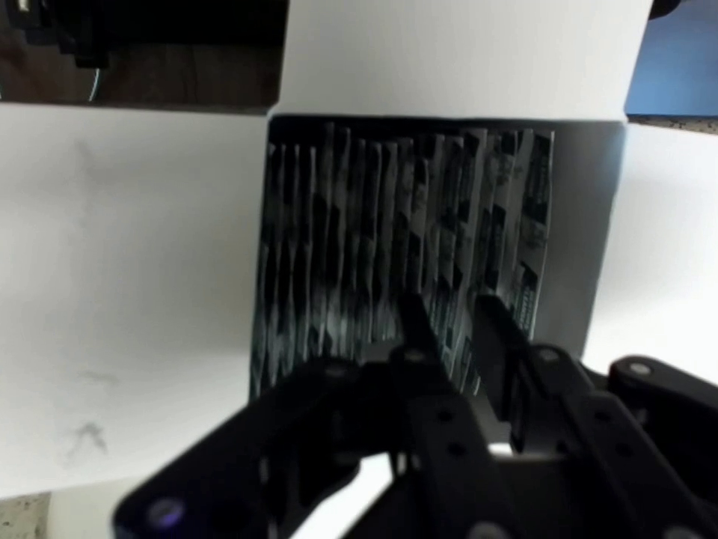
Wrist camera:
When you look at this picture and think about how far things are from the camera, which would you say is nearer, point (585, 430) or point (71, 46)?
I'd say point (585, 430).
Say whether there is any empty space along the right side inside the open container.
Yes, there is
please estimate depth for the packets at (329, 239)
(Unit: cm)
Its depth is about 17.8 centimetres.
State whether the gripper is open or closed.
The gripper is slightly open, with a narrow gap between its fingertips.
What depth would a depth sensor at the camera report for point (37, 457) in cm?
Maybe 12.7 centimetres.
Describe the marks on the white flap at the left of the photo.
Faint grey smudges
